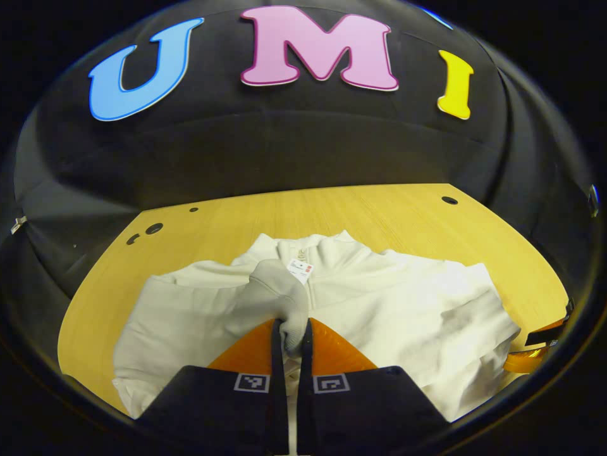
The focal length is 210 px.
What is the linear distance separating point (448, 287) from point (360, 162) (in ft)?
1.315

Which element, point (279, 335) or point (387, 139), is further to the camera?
point (387, 139)

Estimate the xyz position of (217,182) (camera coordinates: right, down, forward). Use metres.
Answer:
(-0.231, -0.141, 0.503)

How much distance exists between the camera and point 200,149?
1.343 ft

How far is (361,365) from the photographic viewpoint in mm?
72

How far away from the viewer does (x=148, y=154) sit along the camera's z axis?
1.227 feet

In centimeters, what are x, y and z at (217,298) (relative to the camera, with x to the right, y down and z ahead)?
(-11.1, 10.4, 23.2)

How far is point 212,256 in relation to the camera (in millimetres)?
344

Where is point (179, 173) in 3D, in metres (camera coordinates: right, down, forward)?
(-0.330, -0.170, 0.451)

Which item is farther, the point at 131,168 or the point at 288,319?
the point at 131,168

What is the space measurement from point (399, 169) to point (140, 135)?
70.1cm

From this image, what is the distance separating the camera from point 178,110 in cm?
30.7

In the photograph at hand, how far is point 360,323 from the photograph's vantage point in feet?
0.636

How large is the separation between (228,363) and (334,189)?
0.540 metres

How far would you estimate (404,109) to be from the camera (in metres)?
0.374

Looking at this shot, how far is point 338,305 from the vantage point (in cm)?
22.1

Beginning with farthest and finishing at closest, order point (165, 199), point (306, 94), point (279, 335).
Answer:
point (165, 199) → point (306, 94) → point (279, 335)

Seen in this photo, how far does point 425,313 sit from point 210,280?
0.957ft

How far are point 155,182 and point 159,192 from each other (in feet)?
0.158

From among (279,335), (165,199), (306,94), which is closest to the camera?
(279,335)

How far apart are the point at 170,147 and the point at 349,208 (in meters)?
0.470

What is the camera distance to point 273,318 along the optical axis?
13.1 cm

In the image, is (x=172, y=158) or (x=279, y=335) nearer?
(x=279, y=335)
